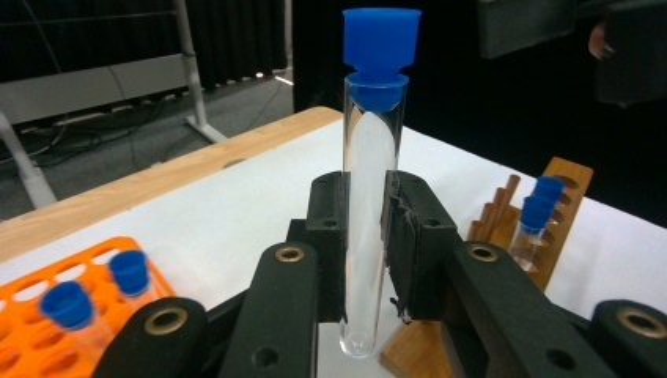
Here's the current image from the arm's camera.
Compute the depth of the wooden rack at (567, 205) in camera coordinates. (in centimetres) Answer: I'd estimate 27.1cm.
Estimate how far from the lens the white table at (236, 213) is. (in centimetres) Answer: I'd say 36.8cm.
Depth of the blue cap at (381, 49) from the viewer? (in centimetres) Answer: It's 6.2cm away.
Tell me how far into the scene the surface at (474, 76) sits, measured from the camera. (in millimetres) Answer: Roughly 942mm.
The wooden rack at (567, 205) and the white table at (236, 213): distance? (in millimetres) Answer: About 307mm, straight-line.
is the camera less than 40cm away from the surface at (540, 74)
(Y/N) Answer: N
